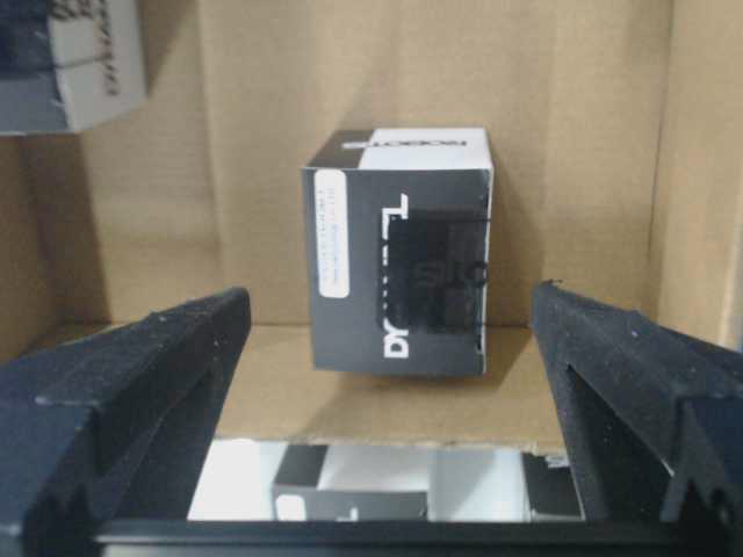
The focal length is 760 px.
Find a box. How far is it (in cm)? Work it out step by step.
Position in the image: (401, 251)
Edge pixels: (307, 252), (489, 252)
Apparent span = 489 − 307 = 182 px
Physical span ≈ 4.7 cm
Distance = focal length × physical span / apparent span = 760 × 4.7 / 182 = 19.6 cm
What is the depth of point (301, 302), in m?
0.26
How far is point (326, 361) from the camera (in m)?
0.21
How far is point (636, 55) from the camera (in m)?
0.22
